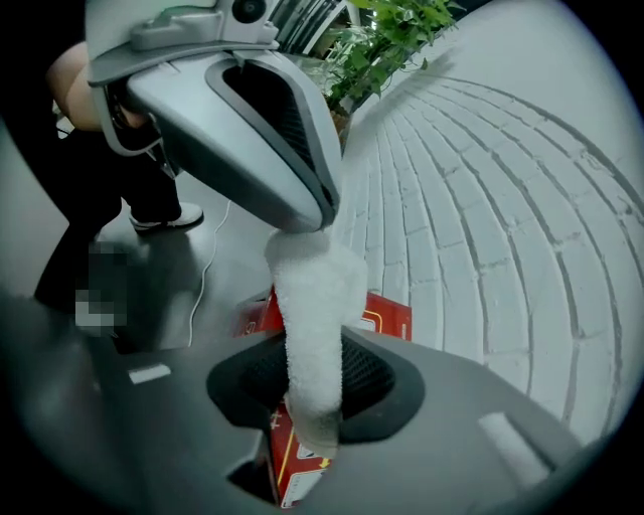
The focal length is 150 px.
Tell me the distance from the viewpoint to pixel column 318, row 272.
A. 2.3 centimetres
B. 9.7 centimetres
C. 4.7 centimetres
B.

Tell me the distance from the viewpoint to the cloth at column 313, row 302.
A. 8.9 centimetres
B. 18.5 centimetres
A.

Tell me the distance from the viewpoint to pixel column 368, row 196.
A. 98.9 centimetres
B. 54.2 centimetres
B.

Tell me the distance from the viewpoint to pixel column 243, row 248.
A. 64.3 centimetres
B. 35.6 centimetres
A.

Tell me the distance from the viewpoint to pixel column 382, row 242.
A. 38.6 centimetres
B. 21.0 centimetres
A.

